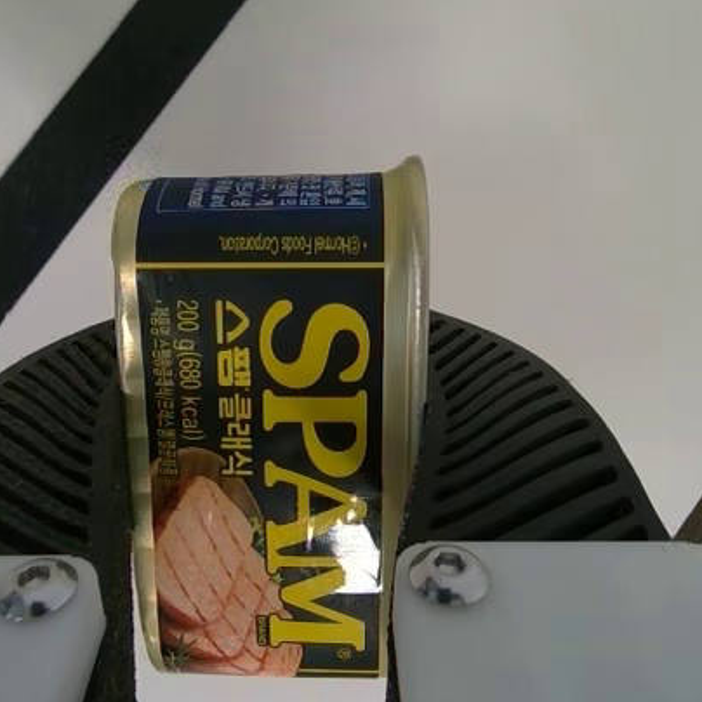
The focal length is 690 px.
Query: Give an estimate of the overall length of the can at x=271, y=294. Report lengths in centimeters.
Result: 7.7 cm.
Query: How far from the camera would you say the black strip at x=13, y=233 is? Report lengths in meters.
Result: 0.205 m.
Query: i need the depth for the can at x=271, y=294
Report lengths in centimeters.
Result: 9.5 cm.
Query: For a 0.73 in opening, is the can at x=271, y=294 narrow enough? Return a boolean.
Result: False
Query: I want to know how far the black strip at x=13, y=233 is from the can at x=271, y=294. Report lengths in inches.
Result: 5.6 in.
